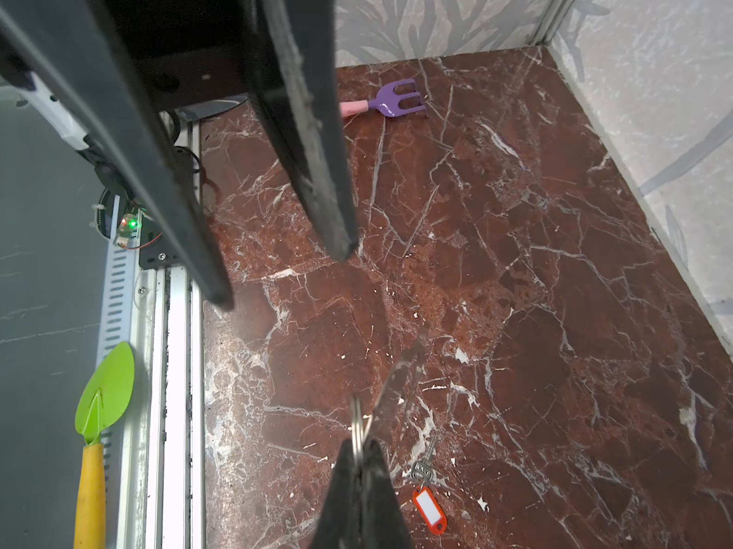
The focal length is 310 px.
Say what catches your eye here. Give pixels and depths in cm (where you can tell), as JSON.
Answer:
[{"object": "table", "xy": [545, 285], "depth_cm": 46.7}, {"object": "keyring", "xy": [357, 421]}]

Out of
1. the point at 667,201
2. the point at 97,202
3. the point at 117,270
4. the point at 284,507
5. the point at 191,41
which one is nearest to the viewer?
the point at 191,41

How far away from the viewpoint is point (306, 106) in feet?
0.208

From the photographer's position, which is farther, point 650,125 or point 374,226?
point 650,125

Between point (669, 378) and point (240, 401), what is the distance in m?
0.566

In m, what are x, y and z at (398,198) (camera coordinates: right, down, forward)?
(0.050, -0.115, 0.506)

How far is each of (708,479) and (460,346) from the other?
1.052 feet

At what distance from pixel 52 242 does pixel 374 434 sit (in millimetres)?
525

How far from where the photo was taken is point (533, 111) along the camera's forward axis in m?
0.597

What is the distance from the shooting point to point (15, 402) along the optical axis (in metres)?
0.360

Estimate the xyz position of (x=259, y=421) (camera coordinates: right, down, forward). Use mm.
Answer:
(-132, 169, 375)

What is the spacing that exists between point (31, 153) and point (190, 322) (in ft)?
1.322

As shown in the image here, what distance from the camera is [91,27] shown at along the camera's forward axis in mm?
48

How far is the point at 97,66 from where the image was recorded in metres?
0.049

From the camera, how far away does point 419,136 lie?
0.556 m

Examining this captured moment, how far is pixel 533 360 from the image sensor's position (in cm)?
42.6

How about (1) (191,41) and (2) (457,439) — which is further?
(2) (457,439)

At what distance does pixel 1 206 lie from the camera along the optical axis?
45.2 cm
